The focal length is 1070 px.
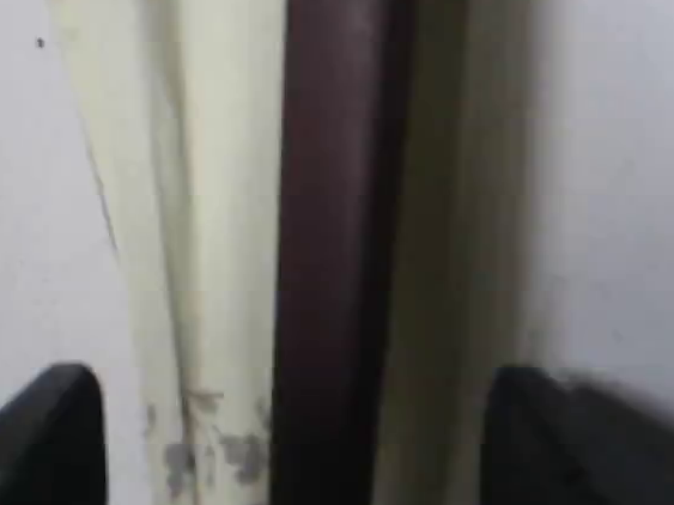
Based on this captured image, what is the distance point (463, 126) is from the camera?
0.442ft

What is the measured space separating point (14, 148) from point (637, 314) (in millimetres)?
159

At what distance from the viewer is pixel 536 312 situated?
12.8 centimetres

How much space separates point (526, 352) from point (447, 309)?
0.042 ft

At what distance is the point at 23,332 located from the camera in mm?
234

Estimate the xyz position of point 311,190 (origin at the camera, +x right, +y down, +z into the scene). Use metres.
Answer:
(-0.003, -0.007, 0.117)

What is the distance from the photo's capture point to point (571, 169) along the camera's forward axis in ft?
0.406

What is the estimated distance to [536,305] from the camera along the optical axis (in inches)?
5.04

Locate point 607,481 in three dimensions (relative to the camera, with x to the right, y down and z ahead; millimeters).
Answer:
(22, 19, 91)

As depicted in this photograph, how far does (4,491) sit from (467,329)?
6.6cm

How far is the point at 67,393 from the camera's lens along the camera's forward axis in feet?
0.346

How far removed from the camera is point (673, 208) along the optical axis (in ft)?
0.376

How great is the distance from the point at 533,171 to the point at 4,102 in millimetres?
149

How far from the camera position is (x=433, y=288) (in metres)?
0.140

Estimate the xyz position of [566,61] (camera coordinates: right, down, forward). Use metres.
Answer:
(0.026, -0.022, 0.124)

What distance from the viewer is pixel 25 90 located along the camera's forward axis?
230mm

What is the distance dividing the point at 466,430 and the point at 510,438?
30mm

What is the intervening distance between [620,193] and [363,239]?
29 mm
